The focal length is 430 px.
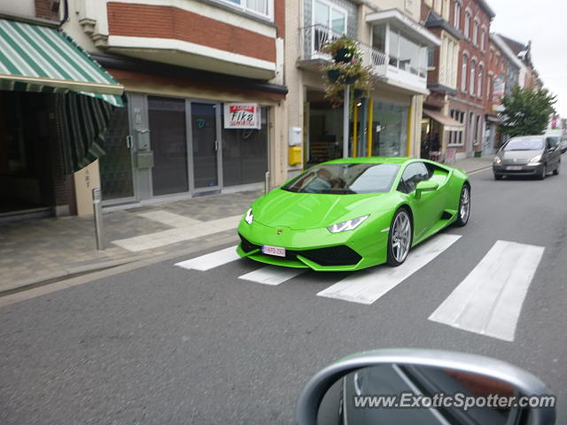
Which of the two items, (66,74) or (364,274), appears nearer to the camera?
(364,274)

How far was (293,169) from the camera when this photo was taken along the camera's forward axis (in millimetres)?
14523

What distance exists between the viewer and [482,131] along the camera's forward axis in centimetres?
3697

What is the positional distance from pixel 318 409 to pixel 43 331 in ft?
10.5

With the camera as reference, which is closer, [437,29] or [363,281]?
[363,281]

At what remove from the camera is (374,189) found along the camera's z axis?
221 inches

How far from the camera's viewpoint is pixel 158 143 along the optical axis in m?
10.3

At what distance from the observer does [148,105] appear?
9.95 meters

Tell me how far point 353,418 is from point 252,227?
13.0ft

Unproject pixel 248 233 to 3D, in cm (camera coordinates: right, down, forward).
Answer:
(-42, 25, 522)

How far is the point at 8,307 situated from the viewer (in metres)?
4.23

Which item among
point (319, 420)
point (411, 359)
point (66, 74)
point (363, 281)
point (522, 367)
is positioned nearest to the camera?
point (411, 359)

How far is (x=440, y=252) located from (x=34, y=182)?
314 inches

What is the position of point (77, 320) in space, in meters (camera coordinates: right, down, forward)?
(-1.85, 0.98, 3.88)

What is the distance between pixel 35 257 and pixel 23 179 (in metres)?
4.13

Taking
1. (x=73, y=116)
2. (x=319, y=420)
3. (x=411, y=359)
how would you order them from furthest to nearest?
(x=73, y=116) → (x=319, y=420) → (x=411, y=359)

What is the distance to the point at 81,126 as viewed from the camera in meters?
8.57

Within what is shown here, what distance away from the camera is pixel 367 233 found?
4770 mm

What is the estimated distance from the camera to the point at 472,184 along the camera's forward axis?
1500 centimetres

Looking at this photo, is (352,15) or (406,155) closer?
(352,15)

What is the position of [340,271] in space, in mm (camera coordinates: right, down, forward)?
(664, 685, 5008)

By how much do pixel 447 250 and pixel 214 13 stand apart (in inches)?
292

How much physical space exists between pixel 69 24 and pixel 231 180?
552 centimetres
